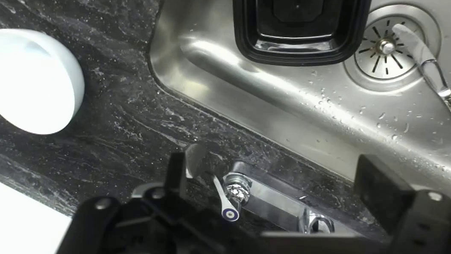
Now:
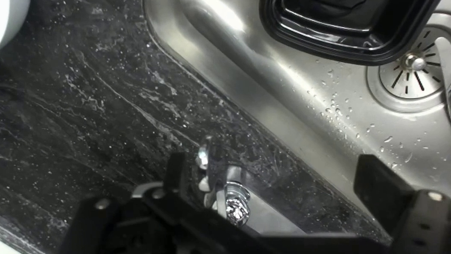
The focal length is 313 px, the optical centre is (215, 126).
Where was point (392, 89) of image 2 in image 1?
[373, 73]
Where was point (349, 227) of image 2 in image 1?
[337, 193]
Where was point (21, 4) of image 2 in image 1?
[79, 85]
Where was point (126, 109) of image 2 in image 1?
[155, 136]
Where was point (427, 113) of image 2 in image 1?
[410, 86]
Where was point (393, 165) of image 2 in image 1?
[394, 137]
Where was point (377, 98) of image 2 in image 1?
[361, 84]
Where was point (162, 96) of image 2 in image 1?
[175, 123]
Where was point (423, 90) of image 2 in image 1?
[402, 68]
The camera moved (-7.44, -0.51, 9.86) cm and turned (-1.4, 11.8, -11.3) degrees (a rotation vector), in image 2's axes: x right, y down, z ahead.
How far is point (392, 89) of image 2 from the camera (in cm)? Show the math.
In image 1: (373, 73)
Lens distortion: small
Corrected for the turn = (373, 73) rotated by (1.4, -11.8, 11.3) degrees = (307, 93)
Shift in x = 307 - 392 = -85 px
Pixels from centre = 307 - 215 = 92 px
Depth = (focal length × move right - pixels from centre × move ahead) / shift = (313 × (-7.44) - 92 × 9.86) / (-85) = (-2328.72 - 907.12) / (-85) = -3235.84 / (-85) = 38.1 cm
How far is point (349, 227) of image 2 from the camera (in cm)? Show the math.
In image 1: (337, 193)
Lens distortion: small
Corrected for the turn = (337, 193) rotated by (1.4, -11.8, 11.3) degrees = (254, 197)
Shift in x = 254 - 349 = -95 px
Pixels from centre = 254 - 215 = 39 px
Depth = (focal length × move right - pixels from centre × move ahead) / shift = (313 × (-7.44) - 39 × 9.86) / (-95) = (-2328.72 - 384.54) / (-95) = -2713.26 / (-95) = 28.6 cm
